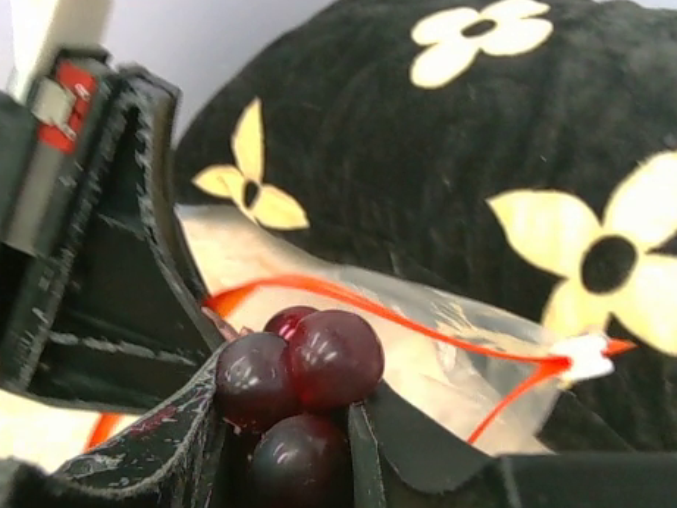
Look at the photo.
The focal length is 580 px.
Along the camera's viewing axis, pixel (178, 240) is 18.2cm out.
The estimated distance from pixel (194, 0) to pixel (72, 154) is 56.8cm.
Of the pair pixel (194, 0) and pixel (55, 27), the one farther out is pixel (194, 0).
